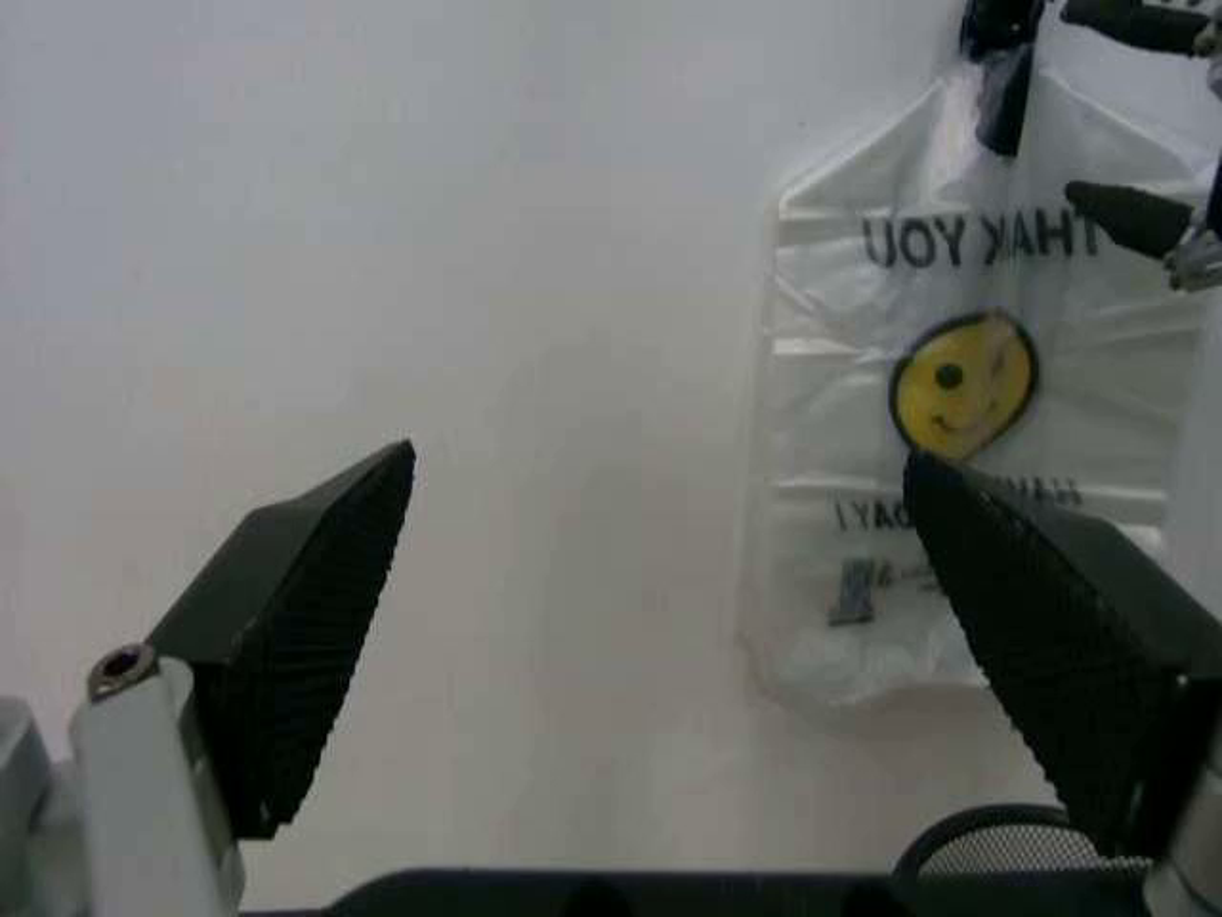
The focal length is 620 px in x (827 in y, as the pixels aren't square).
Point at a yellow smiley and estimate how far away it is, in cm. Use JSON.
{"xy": [965, 383], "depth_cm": 44.4}
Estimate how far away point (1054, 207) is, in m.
0.430
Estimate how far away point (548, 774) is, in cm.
54.5
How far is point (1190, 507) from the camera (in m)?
0.502
